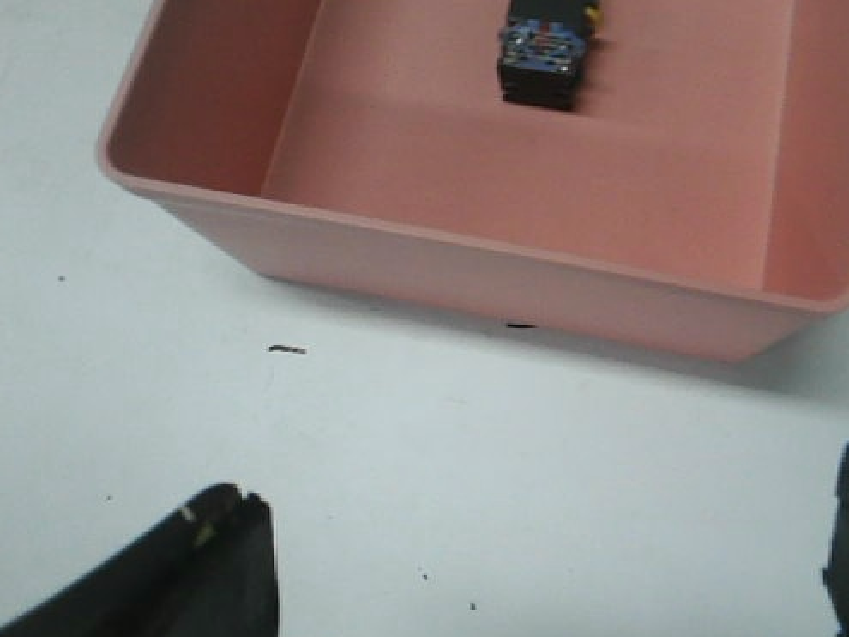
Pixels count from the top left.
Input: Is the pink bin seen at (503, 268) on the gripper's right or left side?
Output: Looks like left.
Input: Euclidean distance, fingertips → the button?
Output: Distance is 28.8 centimeters.
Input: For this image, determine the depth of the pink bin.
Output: It's about 27.2 centimeters away.
